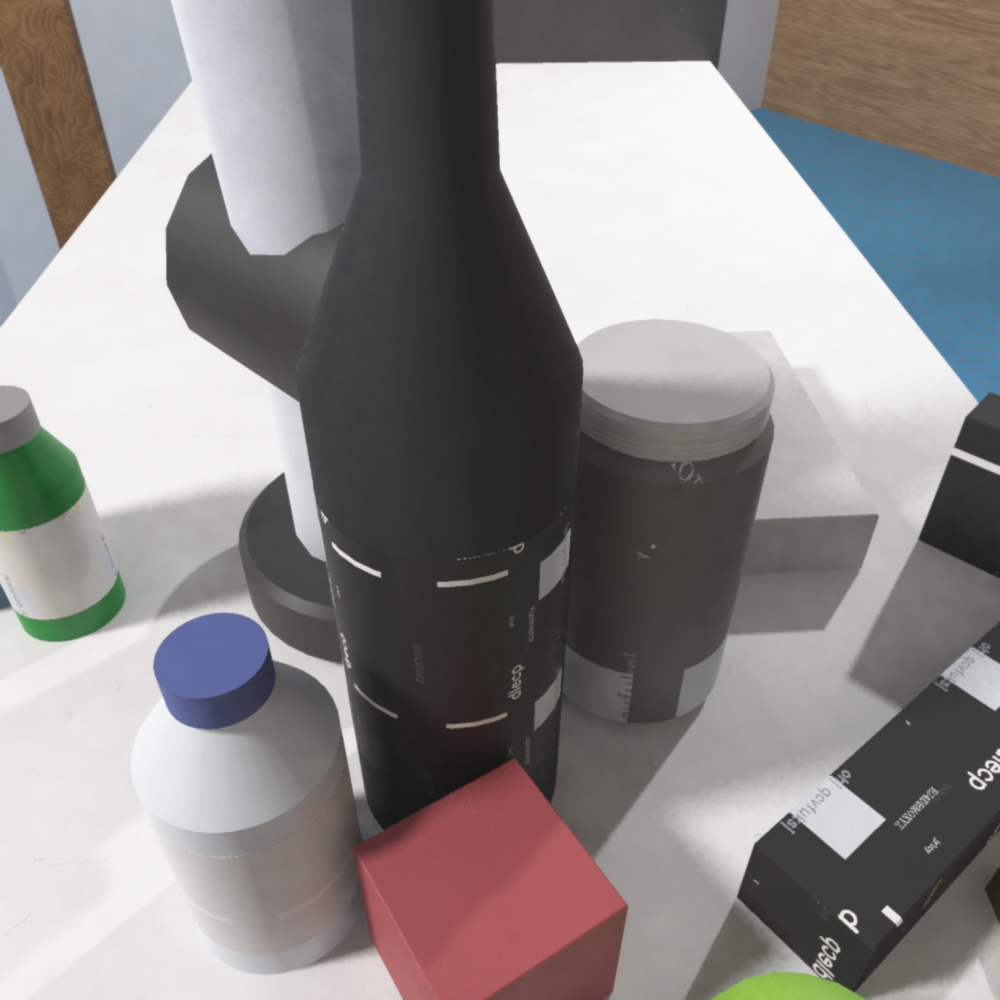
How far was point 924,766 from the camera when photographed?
32.1cm

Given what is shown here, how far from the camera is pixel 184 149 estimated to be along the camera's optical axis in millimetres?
913

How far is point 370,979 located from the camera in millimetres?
301

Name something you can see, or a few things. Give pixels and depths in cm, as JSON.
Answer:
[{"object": "bottle", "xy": [250, 796], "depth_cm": 24.8}]

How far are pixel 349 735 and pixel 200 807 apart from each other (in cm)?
13.1

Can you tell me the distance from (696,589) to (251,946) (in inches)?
7.39

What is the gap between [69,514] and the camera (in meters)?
0.383

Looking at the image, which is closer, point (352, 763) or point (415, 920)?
point (415, 920)

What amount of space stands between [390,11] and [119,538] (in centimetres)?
35.7

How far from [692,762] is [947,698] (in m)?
0.098

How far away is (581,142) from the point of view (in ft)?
3.042

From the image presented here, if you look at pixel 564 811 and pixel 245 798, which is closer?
pixel 245 798

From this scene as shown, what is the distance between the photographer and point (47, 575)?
0.390m

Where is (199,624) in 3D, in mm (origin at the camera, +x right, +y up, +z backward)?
(-83, -34, -254)

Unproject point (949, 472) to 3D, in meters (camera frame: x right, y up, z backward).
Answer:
(0.214, 0.013, -0.436)

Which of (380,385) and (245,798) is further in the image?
(245,798)

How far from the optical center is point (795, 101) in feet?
11.606

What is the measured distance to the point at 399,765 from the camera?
30.2 cm
